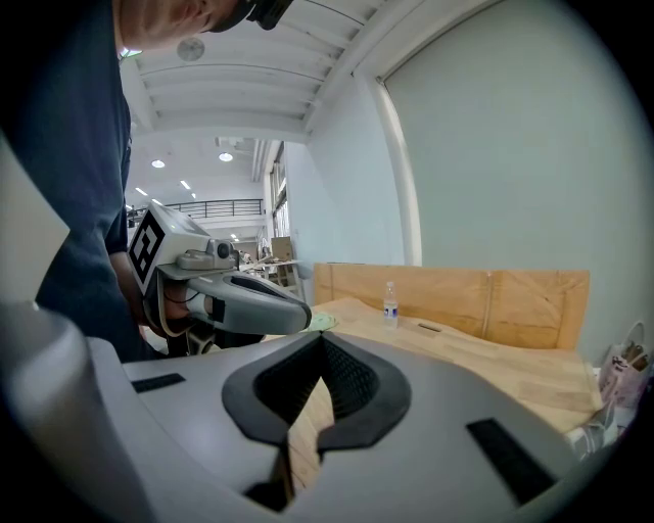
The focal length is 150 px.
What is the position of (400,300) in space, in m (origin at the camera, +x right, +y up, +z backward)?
(0.436, -0.255, -0.860)

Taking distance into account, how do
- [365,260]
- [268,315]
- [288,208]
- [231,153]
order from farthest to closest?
[231,153], [288,208], [365,260], [268,315]

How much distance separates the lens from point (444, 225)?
792 mm

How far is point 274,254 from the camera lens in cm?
271.5

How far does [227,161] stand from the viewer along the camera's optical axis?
5.050m

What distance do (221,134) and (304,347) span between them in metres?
2.449

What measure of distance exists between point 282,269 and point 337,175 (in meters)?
1.877

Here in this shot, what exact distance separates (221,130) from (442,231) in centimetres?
248.1

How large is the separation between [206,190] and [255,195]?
203.0 centimetres

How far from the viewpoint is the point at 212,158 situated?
4.649m

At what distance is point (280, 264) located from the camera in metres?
2.151

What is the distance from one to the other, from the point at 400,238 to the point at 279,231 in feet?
15.290

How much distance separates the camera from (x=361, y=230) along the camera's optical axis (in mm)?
1204

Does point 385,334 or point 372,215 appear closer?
point 385,334

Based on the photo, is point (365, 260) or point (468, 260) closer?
point (468, 260)

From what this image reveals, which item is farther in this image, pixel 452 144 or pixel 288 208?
pixel 288 208

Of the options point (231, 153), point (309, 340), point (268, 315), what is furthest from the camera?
point (231, 153)

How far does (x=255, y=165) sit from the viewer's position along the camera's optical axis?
5219mm

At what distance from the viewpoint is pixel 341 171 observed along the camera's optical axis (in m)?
1.323

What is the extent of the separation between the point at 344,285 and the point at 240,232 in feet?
19.517

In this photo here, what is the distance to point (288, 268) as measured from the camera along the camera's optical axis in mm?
2720

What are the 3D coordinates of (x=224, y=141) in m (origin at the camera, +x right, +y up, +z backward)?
(-3.545, 4.030, -3.969)

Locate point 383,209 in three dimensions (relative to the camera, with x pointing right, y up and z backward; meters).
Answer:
(0.377, 0.325, -0.976)
